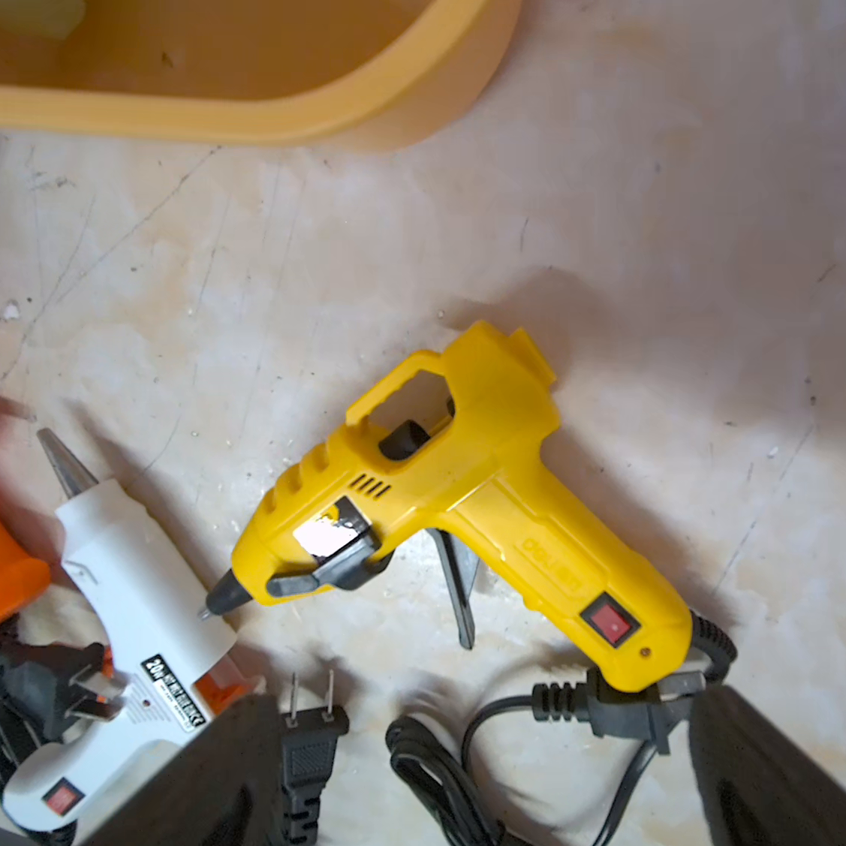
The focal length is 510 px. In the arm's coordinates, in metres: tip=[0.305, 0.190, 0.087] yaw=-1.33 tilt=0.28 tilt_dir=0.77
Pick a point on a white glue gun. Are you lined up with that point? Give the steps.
White glue gun: pixel (142, 577)
Spot straight below the gripper: (508, 572)
Offset right in the picture ≈ -0.131 m
Offset up in the picture ≈ -0.012 m
Picture right, in the arm's axes = (cos(yaw), sin(yaw)) = (cos(-1.33), sin(-1.33)) = (0.238, -0.971)
Picture up, in the arm's axes = (-sin(yaw), cos(yaw)) = (0.971, 0.238)
Move = offset right × picture right + offset up × picture up = -0.131 × (0.238, -0.971) + (-0.012) × (0.971, 0.238) = (-0.043, 0.124) m
New position = tip + move = (0.305, 0.190) + (-0.043, 0.124) = (0.262, 0.314) m
Length of the move = √((-0.043)² + 0.124²) = 0.131 m
Lined up (within 0.02 m)? 0.131 ≥ 0.02, so no
